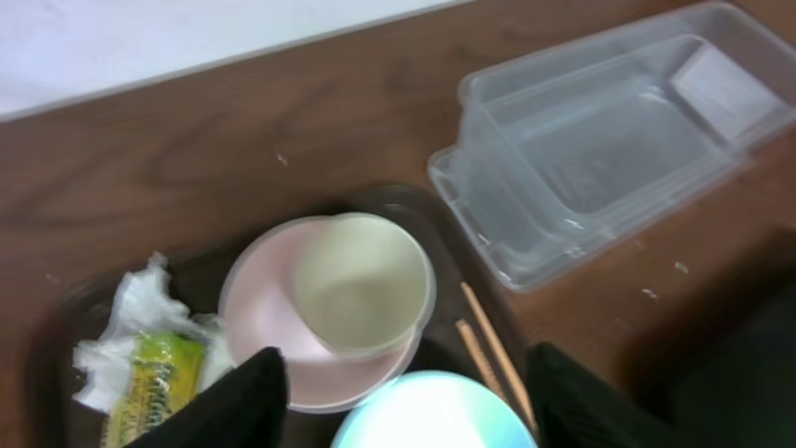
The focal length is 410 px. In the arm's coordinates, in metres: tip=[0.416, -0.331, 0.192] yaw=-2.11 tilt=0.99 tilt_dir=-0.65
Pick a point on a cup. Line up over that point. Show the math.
Cup: at (361, 285)
Going straight down, the gripper lands at: (356, 417)
Offset right in the picture ≈ -0.002 m
Offset up in the picture ≈ 0.066 m
Picture right, in the arm's axes = (cos(yaw), sin(yaw)) = (cos(-2.11), sin(-2.11)) = (-0.513, -0.858)
Picture up, in the arm's axes = (-sin(yaw), cos(yaw)) = (0.858, -0.513)
Move = offset right · picture right + offset up · picture up = -0.002 · (-0.513, -0.858) + 0.066 · (0.858, -0.513) = (0.058, -0.032) m
Target = tip + move = (0.416, -0.331) + (0.058, -0.032) = (0.474, -0.363) m
Distance to move = √(0.058² + (-0.032)²) = 0.066 m
Lined up already (within 0.02 m)? 0.066 ≥ 0.02, so no
